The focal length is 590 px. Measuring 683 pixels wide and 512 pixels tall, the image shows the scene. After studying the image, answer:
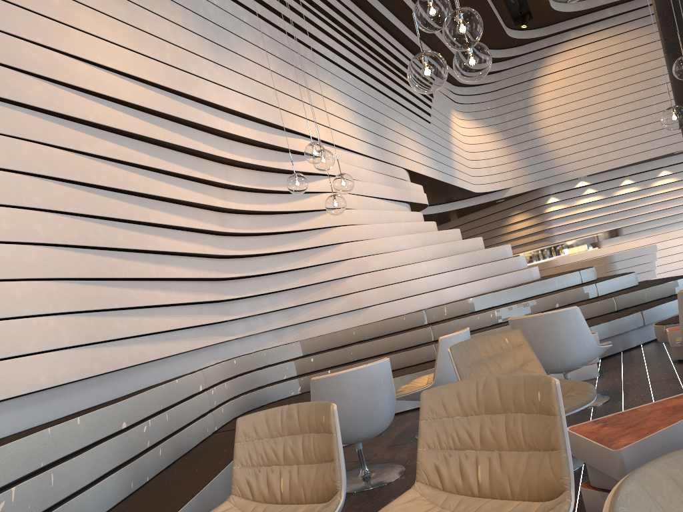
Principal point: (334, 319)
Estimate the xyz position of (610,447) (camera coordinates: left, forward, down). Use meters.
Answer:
(-1.07, 2.28, 0.49)

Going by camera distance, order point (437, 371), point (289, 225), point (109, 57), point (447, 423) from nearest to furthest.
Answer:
point (447, 423) < point (109, 57) < point (437, 371) < point (289, 225)

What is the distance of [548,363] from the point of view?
435cm

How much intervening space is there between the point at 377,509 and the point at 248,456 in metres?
1.01

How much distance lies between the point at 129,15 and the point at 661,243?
1346 centimetres

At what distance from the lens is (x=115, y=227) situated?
11.8 ft

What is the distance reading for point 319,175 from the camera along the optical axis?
612 centimetres

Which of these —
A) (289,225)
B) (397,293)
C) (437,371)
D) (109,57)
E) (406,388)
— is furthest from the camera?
(397,293)

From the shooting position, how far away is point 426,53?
7.84 ft

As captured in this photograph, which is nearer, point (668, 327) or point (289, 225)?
point (668, 327)

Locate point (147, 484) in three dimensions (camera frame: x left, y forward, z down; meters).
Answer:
(1.12, 3.52, 0.99)

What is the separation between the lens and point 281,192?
5652 mm

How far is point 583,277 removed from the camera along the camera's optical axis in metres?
7.20

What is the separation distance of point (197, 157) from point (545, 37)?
10876 millimetres

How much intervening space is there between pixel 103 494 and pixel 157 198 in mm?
2027

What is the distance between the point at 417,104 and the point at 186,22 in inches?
243

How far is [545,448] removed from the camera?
6.24 feet

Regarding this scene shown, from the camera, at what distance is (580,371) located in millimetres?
5244

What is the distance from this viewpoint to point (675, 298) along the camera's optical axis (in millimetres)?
6611

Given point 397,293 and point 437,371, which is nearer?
point 437,371

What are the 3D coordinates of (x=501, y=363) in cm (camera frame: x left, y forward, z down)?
(-103, 362, 27)

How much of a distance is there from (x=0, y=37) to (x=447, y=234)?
5533 mm
